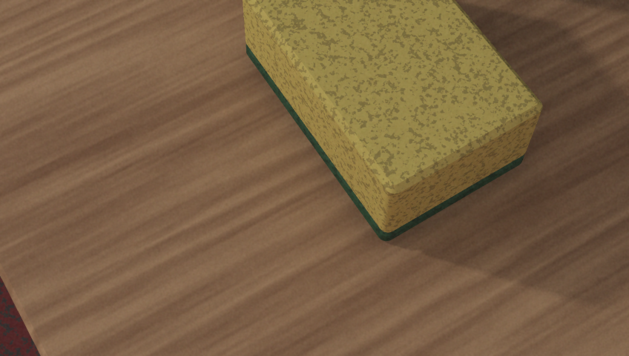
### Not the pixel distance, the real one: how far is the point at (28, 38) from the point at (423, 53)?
About 14.8 centimeters

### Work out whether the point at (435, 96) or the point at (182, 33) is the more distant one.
The point at (182, 33)

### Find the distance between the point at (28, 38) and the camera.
About 40.3 centimeters

